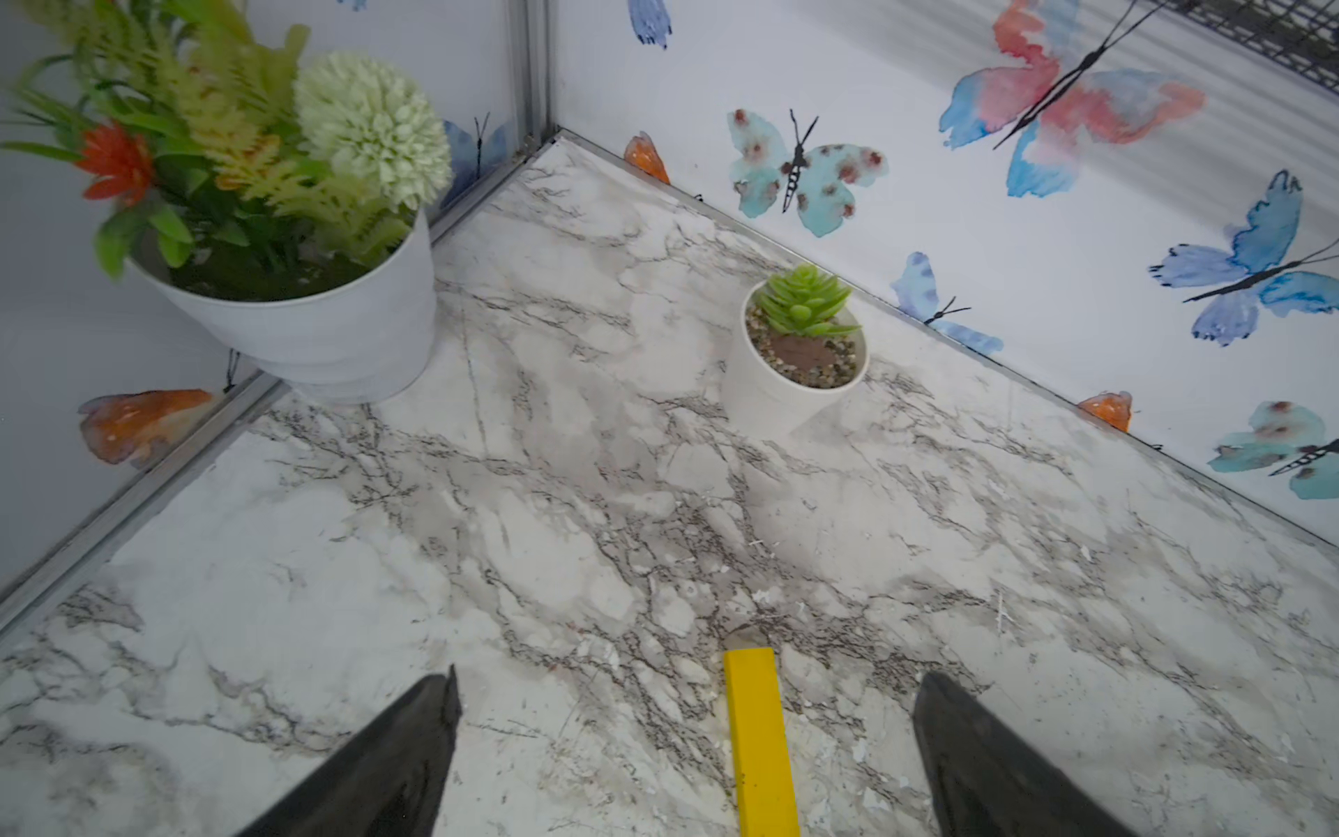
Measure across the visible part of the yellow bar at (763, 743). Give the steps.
Real size ≈ 3.2 cm
Endpoints: (731, 747), (786, 741)
Apparent size = √((786 - 731)² + (747 - 741)²) = 55 px
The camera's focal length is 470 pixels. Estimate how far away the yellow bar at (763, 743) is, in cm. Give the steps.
Distance from the camera = focal length × real size / apparent size = 470 × 3.2 / 55 = 27.3 cm
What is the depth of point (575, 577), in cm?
29.8
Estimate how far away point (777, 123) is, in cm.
42.7
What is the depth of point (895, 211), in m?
0.440
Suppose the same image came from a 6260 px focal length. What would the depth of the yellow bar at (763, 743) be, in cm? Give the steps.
Distance from the camera = focal length × real size / apparent size = 6260 × 3.2 / 55 = 364.2 cm
